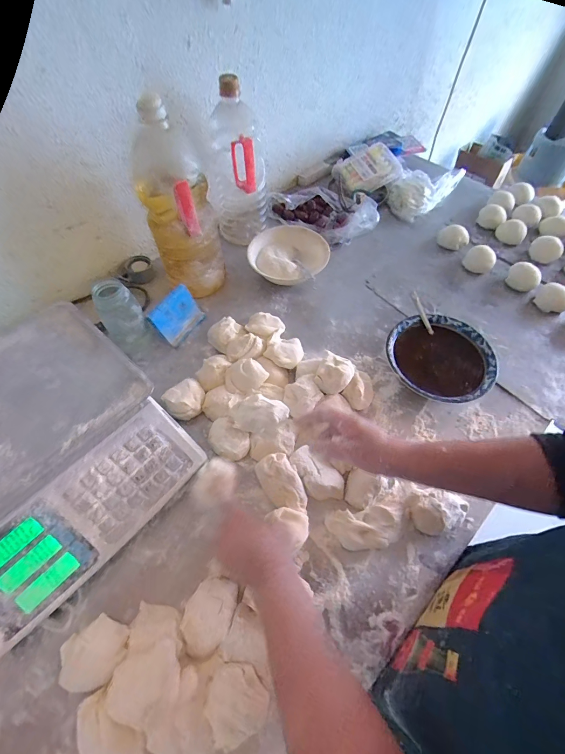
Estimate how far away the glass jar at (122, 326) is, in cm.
58.3
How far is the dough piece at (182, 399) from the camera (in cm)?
56.0
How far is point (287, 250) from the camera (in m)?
0.700
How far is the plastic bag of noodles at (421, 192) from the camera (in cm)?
88.1
